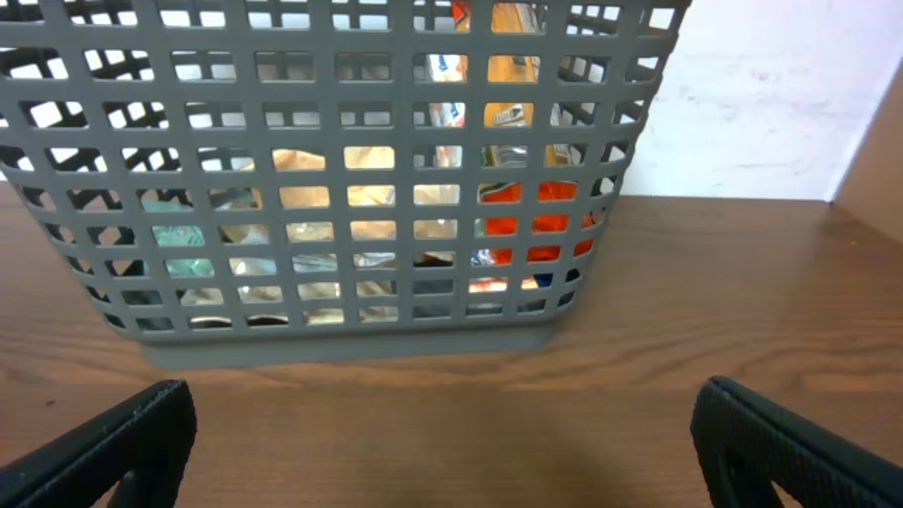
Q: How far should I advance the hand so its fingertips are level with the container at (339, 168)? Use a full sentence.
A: The fingertips would draw even with the container at (339, 168) after a forward move of 0.162 metres.
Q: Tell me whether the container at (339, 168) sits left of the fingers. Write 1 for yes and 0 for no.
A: 1
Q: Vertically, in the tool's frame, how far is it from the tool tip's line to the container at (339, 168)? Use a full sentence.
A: To bring the jaws onto the container at (339, 168) vertically in the wrist view, the gripper should travel 0.012 metres up.
